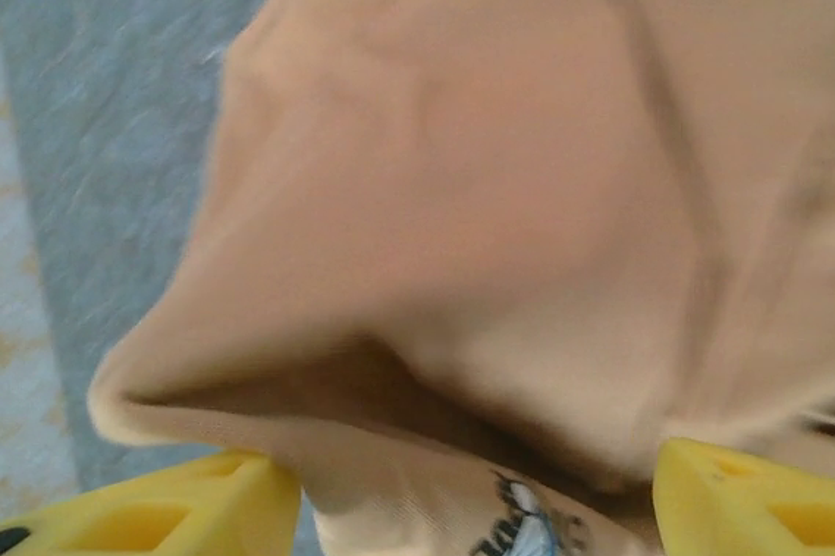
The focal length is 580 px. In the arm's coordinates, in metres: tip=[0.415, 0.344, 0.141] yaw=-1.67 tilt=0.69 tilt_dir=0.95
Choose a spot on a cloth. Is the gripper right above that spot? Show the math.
Cloth: at (573, 192)
Where the gripper would land: (680, 323)
Gap right in the picture ≈ -0.033 m
Gap up in the picture ≈ 0.041 m
Picture right, in the arm's axes = (cos(yaw), sin(yaw)) = (cos(-1.67), sin(-1.67)) = (-0.099, -0.995)
Picture up, in the arm's axes = (-sin(yaw), cos(yaw)) = (0.995, -0.099)
Move = gap right × picture right + gap up × picture up = -0.033 × (-0.099, -0.995) + 0.041 × (0.995, -0.099) = (0.044, 0.029) m
New position = tip + move = (0.415, 0.344) + (0.044, 0.029) = (0.459, 0.373) m
Distance to move = √(0.044² + 0.029²) = 0.053 m
Lined up (within 0.02 m)? 0.053 ≥ 0.02, so no
